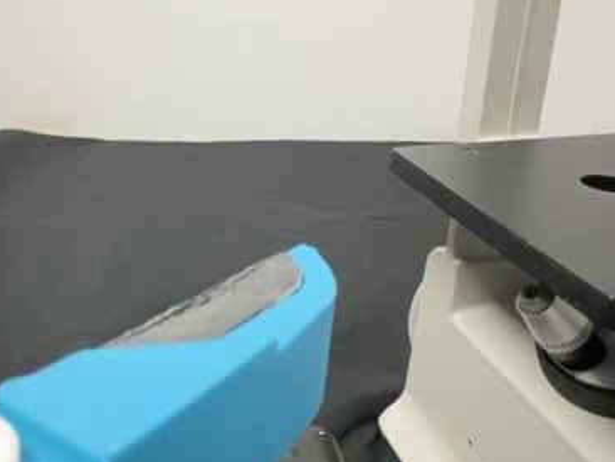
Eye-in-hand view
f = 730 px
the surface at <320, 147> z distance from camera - 1110 mm.
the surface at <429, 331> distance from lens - 477 mm.
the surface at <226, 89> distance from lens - 1063 mm.
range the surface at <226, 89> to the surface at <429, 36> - 301 mm.
